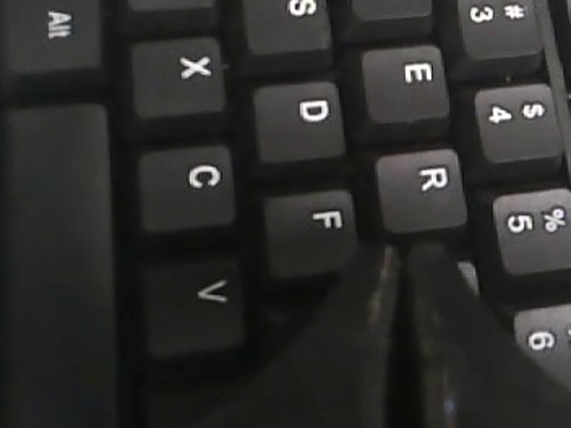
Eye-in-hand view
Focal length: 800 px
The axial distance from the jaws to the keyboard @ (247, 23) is 3.3cm.
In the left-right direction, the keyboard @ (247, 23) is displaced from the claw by 2.6cm to the left.
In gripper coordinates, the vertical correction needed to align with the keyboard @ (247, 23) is 4.1cm up.
